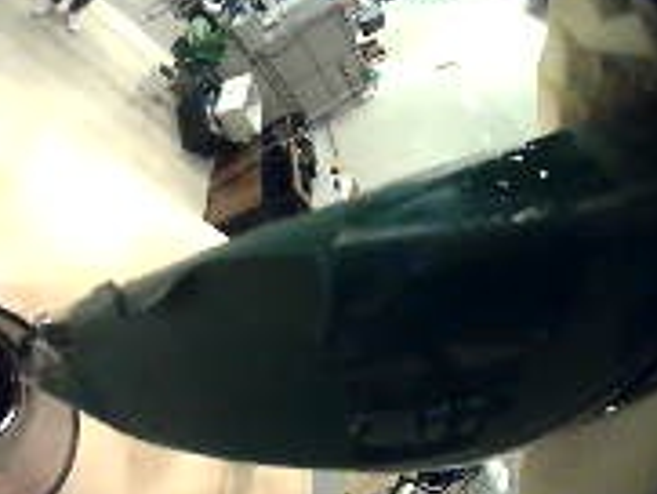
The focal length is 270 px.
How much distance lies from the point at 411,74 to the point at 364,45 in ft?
1.624

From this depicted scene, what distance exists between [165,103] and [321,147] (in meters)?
1.274

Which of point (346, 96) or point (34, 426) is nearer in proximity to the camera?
point (34, 426)

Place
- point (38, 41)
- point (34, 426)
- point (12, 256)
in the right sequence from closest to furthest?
point (34, 426)
point (12, 256)
point (38, 41)

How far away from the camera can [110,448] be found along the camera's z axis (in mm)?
238

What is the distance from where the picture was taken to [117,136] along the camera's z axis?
1161 millimetres

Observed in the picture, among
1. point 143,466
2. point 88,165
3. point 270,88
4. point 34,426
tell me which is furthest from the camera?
point 270,88

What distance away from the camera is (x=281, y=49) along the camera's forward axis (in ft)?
5.641

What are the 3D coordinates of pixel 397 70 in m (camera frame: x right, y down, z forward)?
(0.711, -1.557, 2.266)

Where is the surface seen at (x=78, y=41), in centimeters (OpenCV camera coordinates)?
(-141.4, -135.8, 93.8)

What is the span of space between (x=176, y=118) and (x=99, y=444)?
2134 millimetres

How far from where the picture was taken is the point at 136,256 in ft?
1.282

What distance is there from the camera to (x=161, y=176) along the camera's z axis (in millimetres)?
1430

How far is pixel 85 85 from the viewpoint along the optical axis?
3.210 ft

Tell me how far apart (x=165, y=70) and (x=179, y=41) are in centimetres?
35.4

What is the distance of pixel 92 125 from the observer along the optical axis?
99.9cm

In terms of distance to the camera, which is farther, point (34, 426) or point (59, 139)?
point (59, 139)

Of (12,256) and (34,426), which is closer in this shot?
(34,426)

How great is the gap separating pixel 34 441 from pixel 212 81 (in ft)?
7.460

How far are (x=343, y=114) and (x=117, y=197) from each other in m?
2.238

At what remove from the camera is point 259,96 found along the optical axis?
1.938 metres

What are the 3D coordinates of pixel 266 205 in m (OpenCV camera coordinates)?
(-0.347, -0.245, 1.541)

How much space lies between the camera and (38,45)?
26.31 inches
